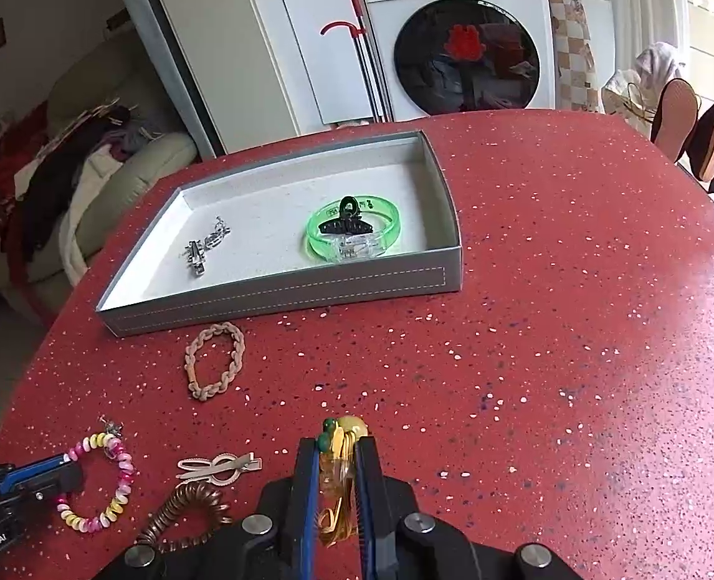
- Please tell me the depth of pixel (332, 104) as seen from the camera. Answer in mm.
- 1319 mm
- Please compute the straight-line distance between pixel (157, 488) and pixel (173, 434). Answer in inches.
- 1.5 in
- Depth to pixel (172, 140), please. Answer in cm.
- 107.9 cm
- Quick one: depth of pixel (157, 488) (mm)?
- 180 mm
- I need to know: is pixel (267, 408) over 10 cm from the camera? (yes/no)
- yes
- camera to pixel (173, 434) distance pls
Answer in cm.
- 20.7 cm
